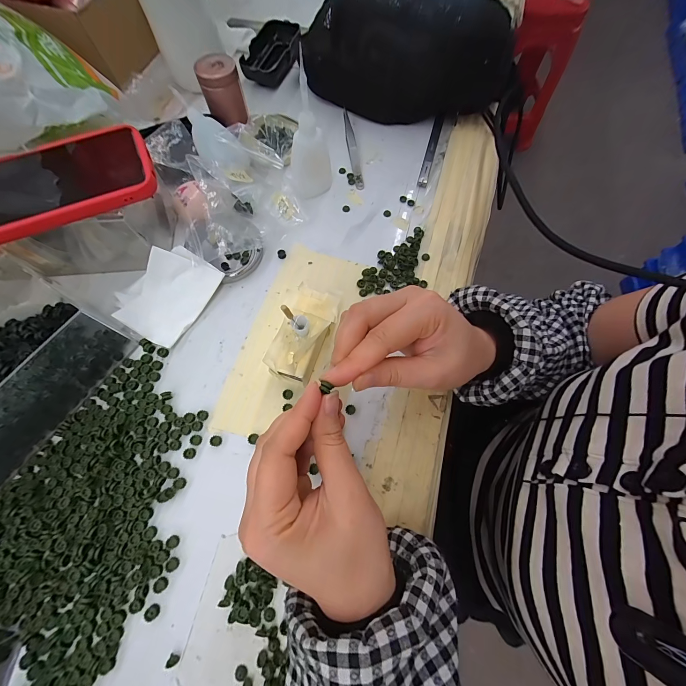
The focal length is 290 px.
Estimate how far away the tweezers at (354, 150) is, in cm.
36.1
